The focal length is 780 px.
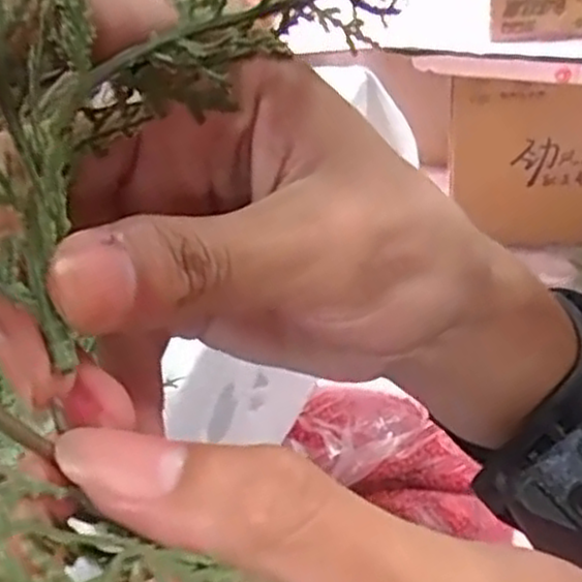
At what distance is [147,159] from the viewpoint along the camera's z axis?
0.164 metres

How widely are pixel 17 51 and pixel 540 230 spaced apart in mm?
1613

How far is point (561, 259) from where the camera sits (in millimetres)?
1585

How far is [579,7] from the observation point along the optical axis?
1.254m

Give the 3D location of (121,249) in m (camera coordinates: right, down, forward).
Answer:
(-0.029, -0.007, 0.131)

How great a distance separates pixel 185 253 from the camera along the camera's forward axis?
0.141 m

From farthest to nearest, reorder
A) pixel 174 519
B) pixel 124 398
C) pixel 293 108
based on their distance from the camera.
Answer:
pixel 293 108 > pixel 124 398 > pixel 174 519

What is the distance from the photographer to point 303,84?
0.163 metres

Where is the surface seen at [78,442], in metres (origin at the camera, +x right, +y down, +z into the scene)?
(-0.032, 0.023, 0.116)

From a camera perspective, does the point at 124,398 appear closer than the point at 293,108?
Yes

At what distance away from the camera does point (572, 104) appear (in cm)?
149.6

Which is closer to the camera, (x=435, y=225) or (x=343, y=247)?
(x=343, y=247)

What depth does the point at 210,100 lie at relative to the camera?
15.7 cm

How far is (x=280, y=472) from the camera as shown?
0.112 m

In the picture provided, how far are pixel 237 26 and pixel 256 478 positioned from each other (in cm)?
8.8

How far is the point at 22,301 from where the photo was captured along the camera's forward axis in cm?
12.3

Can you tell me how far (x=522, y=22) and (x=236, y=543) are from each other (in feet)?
4.271

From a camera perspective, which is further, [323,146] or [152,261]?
[323,146]

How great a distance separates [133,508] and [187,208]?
0.083m

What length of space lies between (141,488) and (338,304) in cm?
6.1

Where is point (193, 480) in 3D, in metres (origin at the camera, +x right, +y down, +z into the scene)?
(-0.014, 0.028, 0.113)

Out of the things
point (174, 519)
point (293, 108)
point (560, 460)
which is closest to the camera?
point (174, 519)
